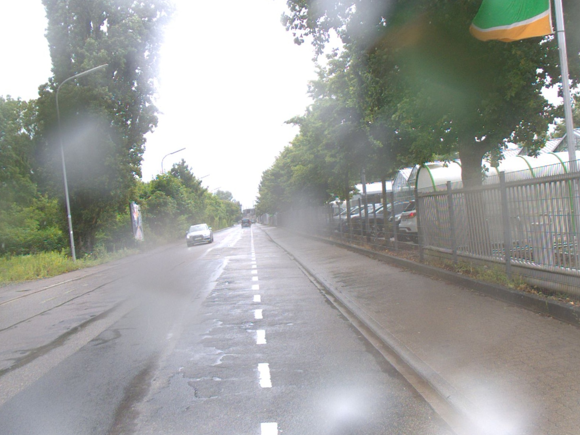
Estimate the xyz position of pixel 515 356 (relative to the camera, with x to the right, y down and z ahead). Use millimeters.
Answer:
(2219, 1300, 6287)

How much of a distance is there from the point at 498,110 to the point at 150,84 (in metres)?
39.1

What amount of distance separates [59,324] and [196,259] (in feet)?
58.0

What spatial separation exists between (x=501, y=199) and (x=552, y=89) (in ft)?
11.3

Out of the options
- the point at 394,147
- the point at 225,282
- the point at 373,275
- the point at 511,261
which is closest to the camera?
the point at 511,261

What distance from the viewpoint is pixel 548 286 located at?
9087mm

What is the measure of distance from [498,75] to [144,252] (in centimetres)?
3823

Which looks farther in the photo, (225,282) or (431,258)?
(225,282)

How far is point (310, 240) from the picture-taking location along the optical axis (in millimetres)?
38681

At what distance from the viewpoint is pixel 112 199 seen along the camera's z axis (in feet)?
148

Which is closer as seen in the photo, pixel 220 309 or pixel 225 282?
pixel 220 309

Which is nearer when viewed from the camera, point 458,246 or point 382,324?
point 382,324

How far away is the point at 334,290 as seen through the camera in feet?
42.7

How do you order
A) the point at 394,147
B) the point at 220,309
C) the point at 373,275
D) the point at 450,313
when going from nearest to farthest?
1. the point at 450,313
2. the point at 220,309
3. the point at 373,275
4. the point at 394,147

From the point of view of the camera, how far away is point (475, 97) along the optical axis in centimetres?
1192

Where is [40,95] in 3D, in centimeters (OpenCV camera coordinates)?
(-1901, -881, 4854)

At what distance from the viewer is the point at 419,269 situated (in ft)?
45.6

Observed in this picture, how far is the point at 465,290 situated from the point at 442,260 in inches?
109

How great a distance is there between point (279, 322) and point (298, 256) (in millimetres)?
14982

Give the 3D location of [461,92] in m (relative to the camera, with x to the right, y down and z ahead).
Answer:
(3.23, -2.25, 12.05)

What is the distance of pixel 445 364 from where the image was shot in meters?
6.27

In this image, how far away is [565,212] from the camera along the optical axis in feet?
27.3

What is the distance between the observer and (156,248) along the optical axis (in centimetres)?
5220
